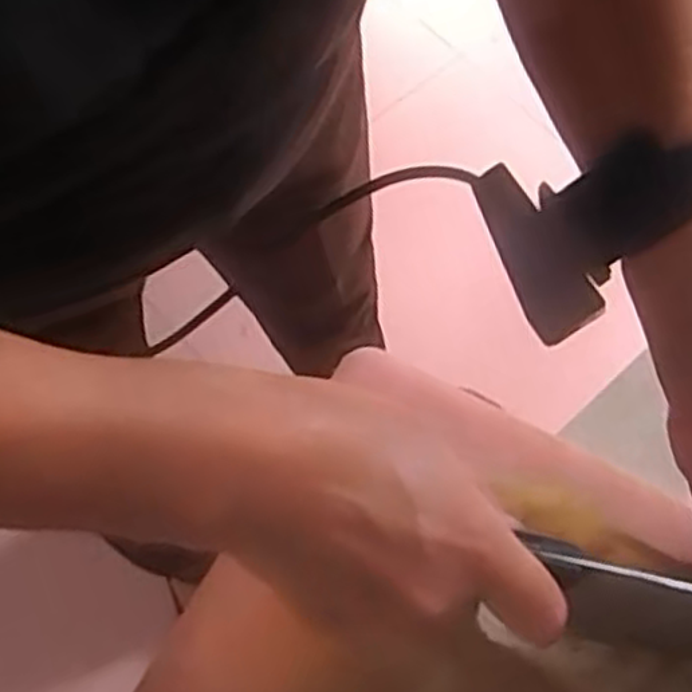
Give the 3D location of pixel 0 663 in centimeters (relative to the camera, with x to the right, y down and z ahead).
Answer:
(-37.1, 34.9, 112.6)

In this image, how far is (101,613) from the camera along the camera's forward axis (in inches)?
45.06

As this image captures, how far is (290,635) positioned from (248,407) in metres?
0.168

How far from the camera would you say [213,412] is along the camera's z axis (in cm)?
28.8

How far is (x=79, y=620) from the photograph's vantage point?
3.751 ft

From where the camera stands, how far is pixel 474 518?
0.305 m

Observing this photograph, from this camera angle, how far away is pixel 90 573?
116.2cm

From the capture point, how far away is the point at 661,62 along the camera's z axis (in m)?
0.294

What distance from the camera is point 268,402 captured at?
0.971ft

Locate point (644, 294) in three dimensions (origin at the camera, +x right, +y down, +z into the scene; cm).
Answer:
(11.7, -2.0, 34.6)

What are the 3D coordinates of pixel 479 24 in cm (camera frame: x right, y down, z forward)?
(21.4, -51.2, 142.9)

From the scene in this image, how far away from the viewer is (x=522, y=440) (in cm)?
45.2

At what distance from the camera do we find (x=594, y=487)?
1.451 ft
